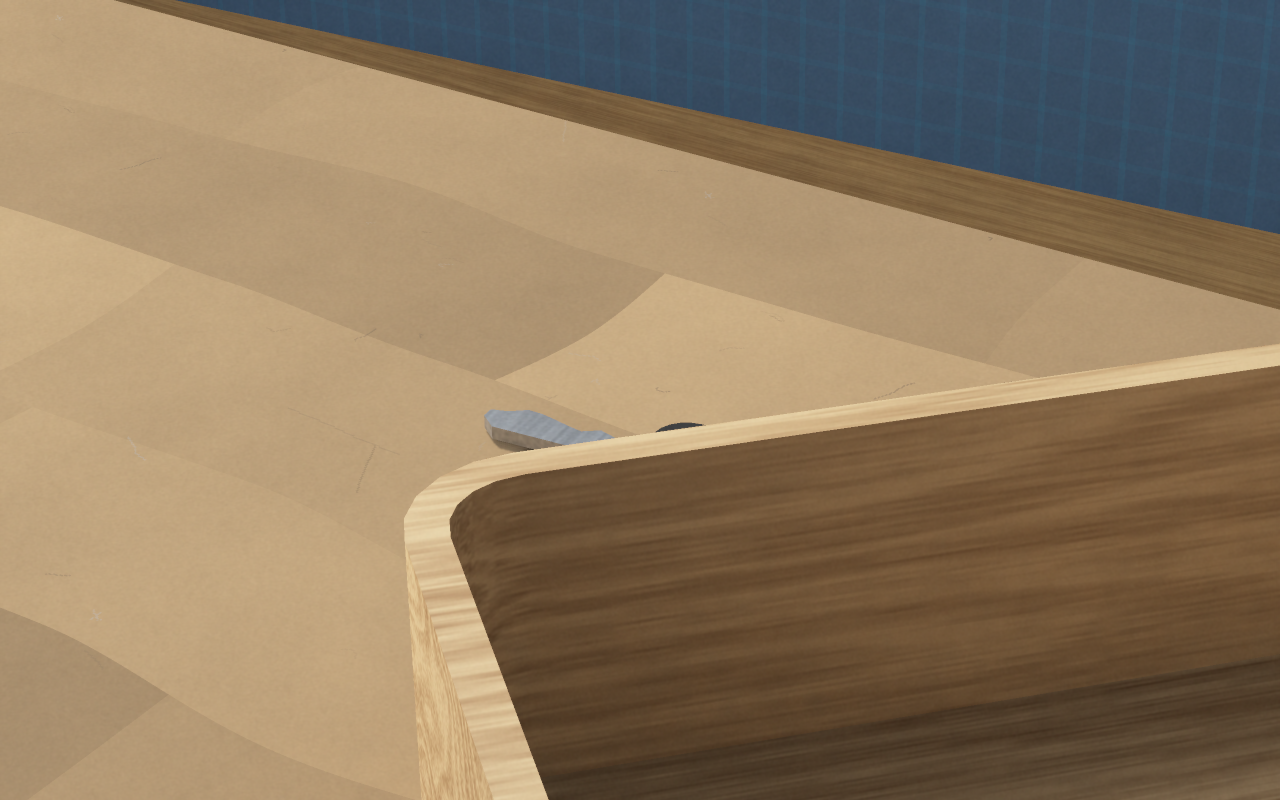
Question: depth from camera for pixel column 1117, row 570
Answer in cm. Just the number.
Answer: 39.8

Question: Check whether the distance from the camera to pixel column 1, row 449 exceeds 100 cm. Write 1 for yes and 0 for no.
Answer: 0

Question: How far do you reckon pixel column 1, row 449 is from pixel column 405, row 595? Answer in cm. Just the number.
Answer: 8.4

Question: Tell me how far into the scene pixel column 150, row 118 sits, measured from the camera. Answer in cm. Just the number.
Answer: 59.1

Question: From the camera, how far is pixel column 1015, row 502? Answer in cm. Just the number.
Answer: 38.8

Question: camera to pixel column 1225, row 55 distance pls
Answer in cm. Just the number.
Answer: 259.9

Question: Depth to pixel column 405, row 595, please. Answer in cm. Just the number.
Answer: 43.5

